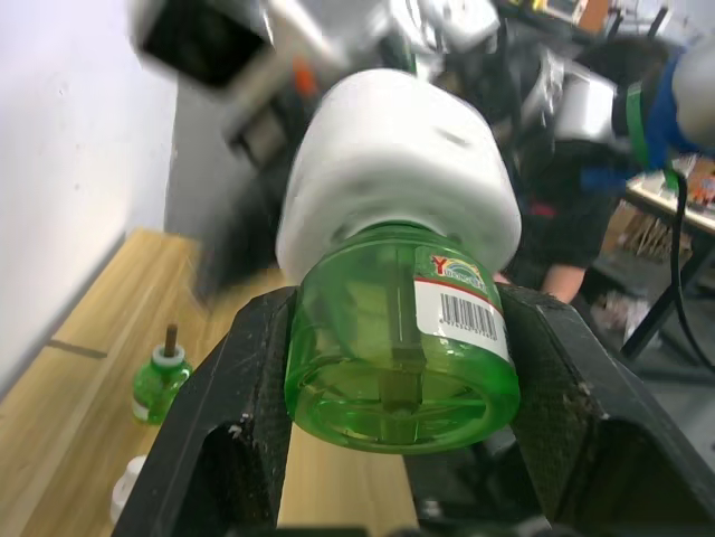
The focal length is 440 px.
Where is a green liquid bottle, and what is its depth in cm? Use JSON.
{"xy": [402, 358], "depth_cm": 6.3}
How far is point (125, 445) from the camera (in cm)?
28.3
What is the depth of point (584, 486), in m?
0.06
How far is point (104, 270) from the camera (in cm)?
44.1
